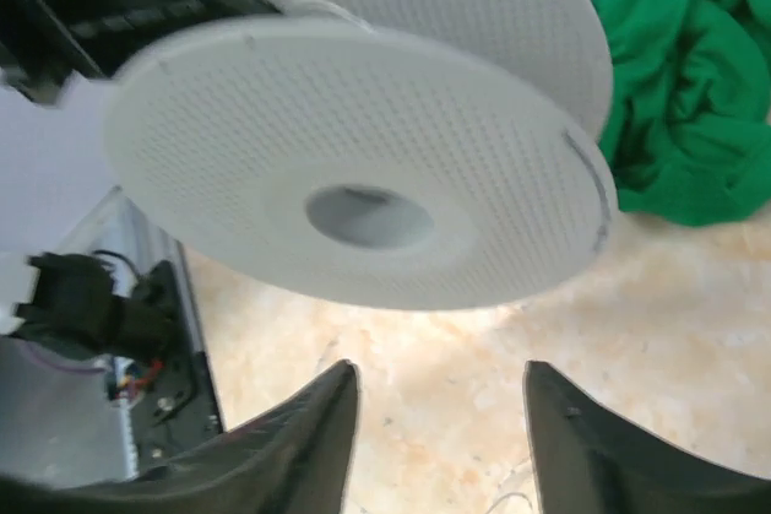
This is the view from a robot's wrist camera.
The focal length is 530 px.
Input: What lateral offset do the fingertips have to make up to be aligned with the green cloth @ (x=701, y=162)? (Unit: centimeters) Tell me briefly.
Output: Around 16.7cm right.
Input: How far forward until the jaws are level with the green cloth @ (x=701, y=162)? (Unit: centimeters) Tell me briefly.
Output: About 21.5cm.
